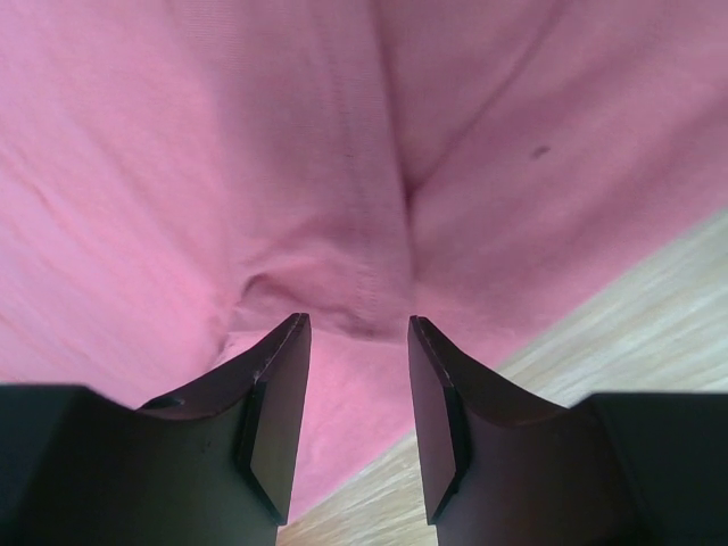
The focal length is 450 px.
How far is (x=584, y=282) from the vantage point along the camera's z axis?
0.484 feet

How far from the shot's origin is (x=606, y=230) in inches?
5.24

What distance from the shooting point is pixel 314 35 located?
0.130 m

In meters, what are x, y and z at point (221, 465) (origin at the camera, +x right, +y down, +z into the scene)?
(-0.020, 0.027, 0.061)

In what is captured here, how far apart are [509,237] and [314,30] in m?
0.088

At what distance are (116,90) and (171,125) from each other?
0.025 meters

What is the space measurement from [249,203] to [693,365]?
175 millimetres

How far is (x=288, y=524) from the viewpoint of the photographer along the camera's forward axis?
466 mm

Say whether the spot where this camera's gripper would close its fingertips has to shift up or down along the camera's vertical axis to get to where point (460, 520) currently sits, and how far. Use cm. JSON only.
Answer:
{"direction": "down", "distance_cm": 2.6}

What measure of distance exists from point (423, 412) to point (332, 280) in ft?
0.271

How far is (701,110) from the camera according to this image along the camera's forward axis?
10.5 centimetres

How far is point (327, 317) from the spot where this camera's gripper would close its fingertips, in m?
0.051

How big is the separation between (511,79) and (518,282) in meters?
0.070

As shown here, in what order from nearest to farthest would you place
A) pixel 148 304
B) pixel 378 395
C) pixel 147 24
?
pixel 147 24 < pixel 378 395 < pixel 148 304

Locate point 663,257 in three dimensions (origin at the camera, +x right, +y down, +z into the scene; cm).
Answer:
(8.9, -0.4, 13.2)

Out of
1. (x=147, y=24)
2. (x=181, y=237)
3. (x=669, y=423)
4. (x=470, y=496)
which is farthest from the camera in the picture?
(x=181, y=237)

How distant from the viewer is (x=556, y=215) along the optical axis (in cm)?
13.6

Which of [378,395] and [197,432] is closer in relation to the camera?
[197,432]

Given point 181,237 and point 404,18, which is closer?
point 404,18

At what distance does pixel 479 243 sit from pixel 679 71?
7.1 centimetres

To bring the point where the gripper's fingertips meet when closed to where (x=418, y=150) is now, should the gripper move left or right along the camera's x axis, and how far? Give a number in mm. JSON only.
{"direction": "right", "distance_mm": 19}

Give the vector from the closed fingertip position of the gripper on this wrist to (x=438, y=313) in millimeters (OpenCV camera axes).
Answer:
(32, -1, 32)

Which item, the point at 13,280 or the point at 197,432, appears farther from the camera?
the point at 13,280

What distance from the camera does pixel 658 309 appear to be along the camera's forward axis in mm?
144

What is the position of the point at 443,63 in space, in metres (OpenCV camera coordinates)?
(0.021, -0.057, 0.121)

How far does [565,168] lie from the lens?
0.126 m

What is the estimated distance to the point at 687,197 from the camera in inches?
4.67
